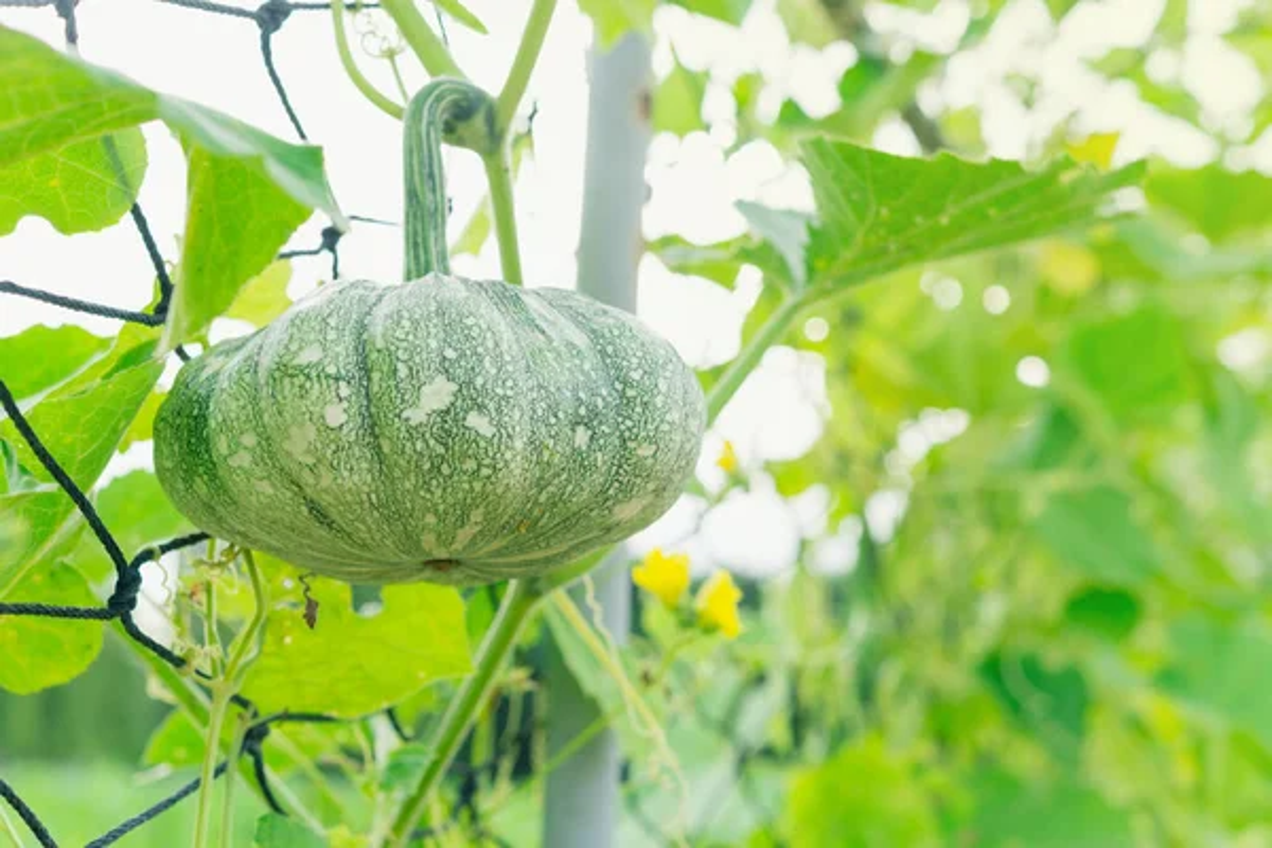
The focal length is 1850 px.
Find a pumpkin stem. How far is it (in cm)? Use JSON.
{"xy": [425, 162], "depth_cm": 65.9}
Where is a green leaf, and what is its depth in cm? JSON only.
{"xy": [938, 208], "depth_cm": 80.3}
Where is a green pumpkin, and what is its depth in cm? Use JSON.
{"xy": [431, 425], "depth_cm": 59.8}
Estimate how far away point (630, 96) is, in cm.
94.3
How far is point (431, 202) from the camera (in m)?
0.66
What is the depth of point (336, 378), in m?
0.60
